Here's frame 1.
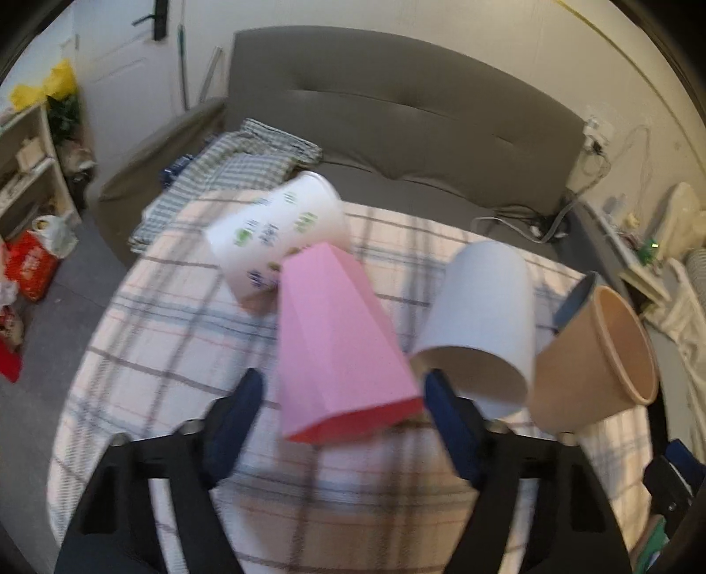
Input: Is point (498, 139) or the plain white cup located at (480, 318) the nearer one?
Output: plain white cup located at (480, 318)
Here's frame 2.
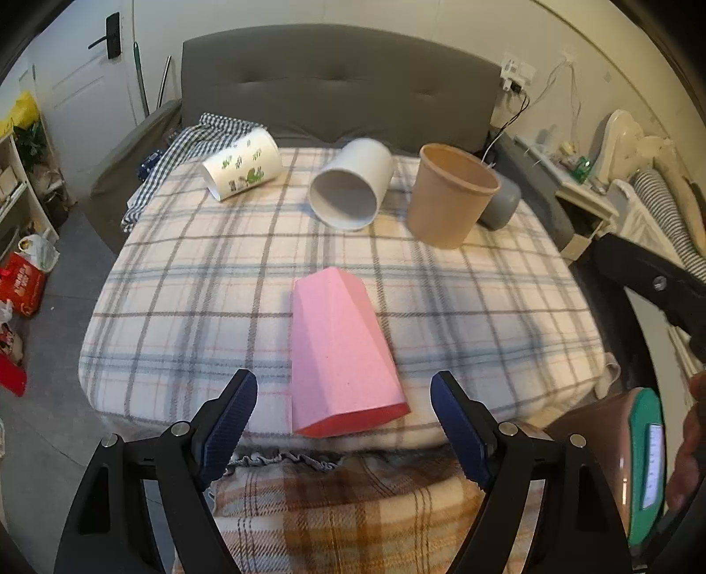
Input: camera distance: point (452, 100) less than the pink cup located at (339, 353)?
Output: No
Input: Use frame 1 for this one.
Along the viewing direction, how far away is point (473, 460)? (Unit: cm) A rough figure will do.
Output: 7
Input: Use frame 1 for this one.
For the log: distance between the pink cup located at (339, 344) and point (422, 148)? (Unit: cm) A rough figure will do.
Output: 77
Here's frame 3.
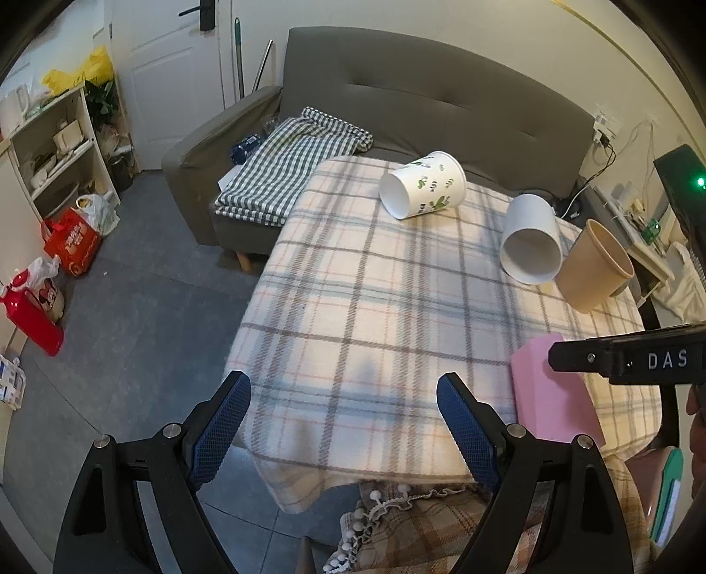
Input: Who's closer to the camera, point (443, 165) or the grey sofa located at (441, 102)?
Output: point (443, 165)
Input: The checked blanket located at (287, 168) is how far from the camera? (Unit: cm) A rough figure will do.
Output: 63
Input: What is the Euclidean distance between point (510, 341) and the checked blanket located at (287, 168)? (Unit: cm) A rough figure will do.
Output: 64
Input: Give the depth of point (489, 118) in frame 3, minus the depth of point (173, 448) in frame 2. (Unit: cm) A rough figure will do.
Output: 59
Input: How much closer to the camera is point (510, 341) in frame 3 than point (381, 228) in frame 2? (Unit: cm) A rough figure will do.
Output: 7
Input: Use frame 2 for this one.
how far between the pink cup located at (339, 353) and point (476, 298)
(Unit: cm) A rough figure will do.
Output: 17
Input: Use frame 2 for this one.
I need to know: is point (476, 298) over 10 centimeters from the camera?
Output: Yes
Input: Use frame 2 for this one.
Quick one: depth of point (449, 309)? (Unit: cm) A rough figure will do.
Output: 23
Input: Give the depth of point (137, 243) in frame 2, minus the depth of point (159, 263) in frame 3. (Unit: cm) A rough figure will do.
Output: -64
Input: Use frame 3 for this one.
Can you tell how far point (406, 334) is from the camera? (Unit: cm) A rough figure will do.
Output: 20
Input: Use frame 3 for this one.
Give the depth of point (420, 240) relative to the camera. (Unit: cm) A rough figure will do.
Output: 27
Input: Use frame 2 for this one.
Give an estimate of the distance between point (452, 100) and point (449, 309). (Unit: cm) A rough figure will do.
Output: 90
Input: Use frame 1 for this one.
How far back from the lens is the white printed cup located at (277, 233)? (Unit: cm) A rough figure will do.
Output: 15
